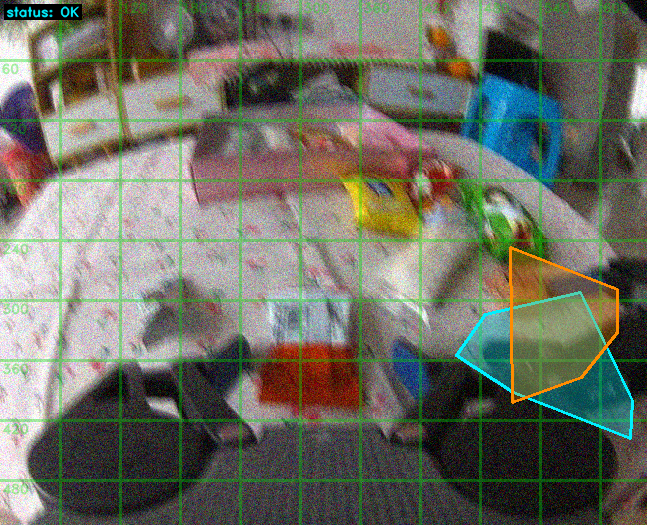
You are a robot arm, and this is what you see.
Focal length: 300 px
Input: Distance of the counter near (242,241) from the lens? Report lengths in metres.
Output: Roughly 0.227 m.
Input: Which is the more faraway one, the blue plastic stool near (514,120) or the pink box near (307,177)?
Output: The blue plastic stool.
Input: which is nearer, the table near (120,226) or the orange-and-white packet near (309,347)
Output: The orange-and-white packet, it seems.
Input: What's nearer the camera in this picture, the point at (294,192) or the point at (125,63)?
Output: The point at (294,192) is closer to the camera.
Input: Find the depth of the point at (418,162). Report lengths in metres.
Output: About 0.294 m from the camera.
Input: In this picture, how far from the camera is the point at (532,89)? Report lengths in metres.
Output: Its depth is about 1.009 m.
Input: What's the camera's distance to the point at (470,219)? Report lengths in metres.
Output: It's roughly 0.229 m from the lens.
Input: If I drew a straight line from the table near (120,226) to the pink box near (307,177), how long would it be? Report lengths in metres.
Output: The distance is about 0.188 m.
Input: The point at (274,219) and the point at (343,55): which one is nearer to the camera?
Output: The point at (274,219), it seems.
